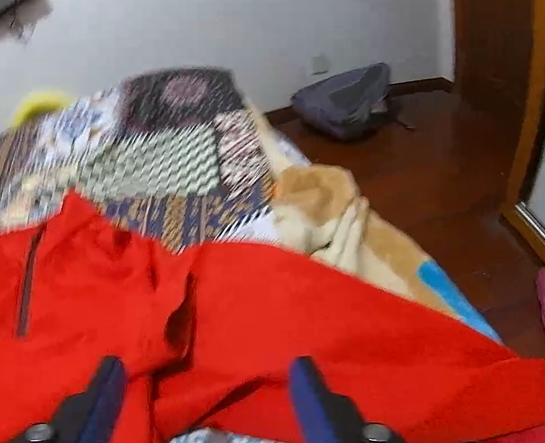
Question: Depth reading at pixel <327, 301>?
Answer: 22.8 cm

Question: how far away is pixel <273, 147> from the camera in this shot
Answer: 56.2 cm

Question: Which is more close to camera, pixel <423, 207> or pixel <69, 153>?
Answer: Pixel <69, 153>

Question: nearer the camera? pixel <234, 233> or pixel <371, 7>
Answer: Pixel <234, 233>

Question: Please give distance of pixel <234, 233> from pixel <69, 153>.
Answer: 44.2 cm

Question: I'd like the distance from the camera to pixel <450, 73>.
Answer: 174.3 cm

